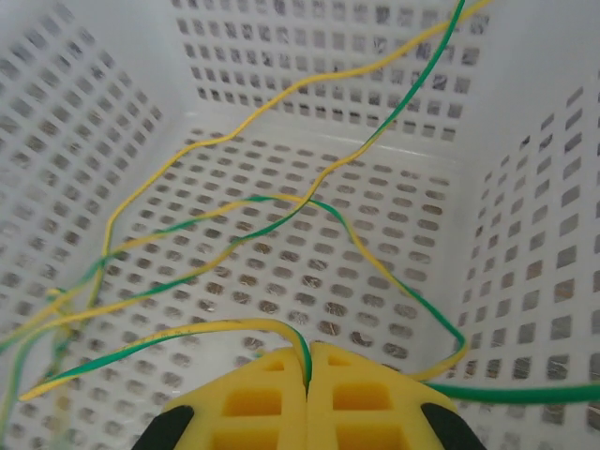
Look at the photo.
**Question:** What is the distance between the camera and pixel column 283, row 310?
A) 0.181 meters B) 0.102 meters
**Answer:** A

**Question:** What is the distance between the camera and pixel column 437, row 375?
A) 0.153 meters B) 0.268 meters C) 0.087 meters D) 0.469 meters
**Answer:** A

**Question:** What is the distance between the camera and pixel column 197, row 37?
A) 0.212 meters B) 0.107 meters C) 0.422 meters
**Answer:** A

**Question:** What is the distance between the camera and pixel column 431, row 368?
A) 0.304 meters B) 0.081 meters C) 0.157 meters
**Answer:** C

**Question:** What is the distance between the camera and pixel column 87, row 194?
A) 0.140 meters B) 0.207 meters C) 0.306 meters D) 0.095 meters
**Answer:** B

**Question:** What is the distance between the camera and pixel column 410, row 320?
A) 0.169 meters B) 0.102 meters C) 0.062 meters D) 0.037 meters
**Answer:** A

